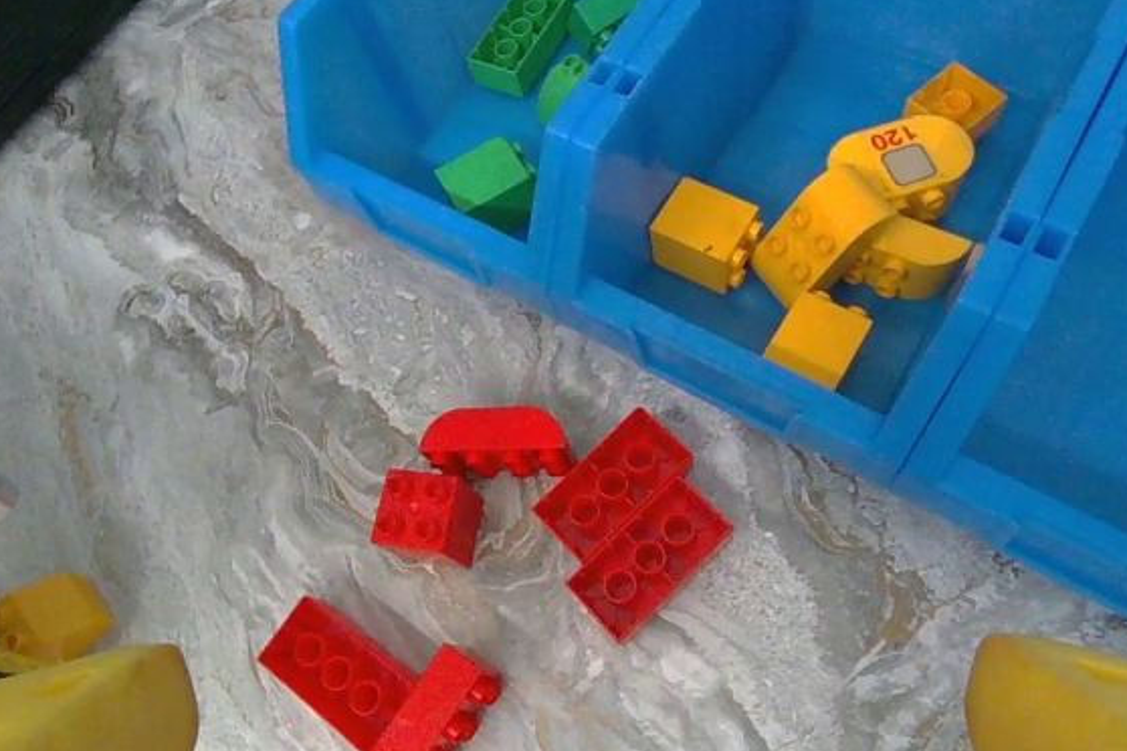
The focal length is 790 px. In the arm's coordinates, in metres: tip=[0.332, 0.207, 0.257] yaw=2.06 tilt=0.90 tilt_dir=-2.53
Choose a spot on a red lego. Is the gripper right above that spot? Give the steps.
Red lego: pixel (641, 455)
Where the gripper would land: (675, 735)
Offset right in the picture ≈ -0.006 m
Offset up in the picture ≈ 0.108 m
Picture right, in the arm's axes = (cos(yaw), sin(yaw)) = (cos(2.06), sin(2.06)) = (-0.470, 0.883)
Picture up, in the arm's axes = (-sin(yaw), cos(yaw)) = (-0.883, -0.470)
Move = offset right × picture right + offset up × picture up = -0.006 × (-0.470, 0.883) + 0.108 × (-0.883, -0.470) = (-0.093, -0.056) m
Goal = tip + move = (0.332, 0.207) + (-0.093, -0.056) = (0.239, 0.151) m
Length of the move = √((-0.093)² + (-0.056)²) = 0.109 m
Lined up (within 0.02 m)? 0.109 ≥ 0.02, so no
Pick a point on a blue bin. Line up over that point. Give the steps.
Blue bin: pixel (1067, 445)
Where the gripper would land: (675, 735)
Offset right in the picture ≈ 0.168 m
Offset up in the picture ≈ 0.104 m
Picture right, in the arm's axes = (cos(yaw), sin(yaw)) = (cos(2.06), sin(2.06)) = (-0.470, 0.883)
Picture up, in the arm's axes = (-sin(yaw), cos(yaw)) = (-0.883, -0.470)
Move = offset right × picture right + offset up × picture up = 0.168 × (-0.470, 0.883) + 0.104 × (-0.883, -0.470) = (-0.171, 0.099) m
Goal = tip + move = (0.332, 0.207) + (-0.171, 0.099) = (0.161, 0.306) m
Length of the move = √((-0.171)² + 0.099²) = 0.198 m
Lined up already (within 0.02 m)? 0.198 ≥ 0.02, so no
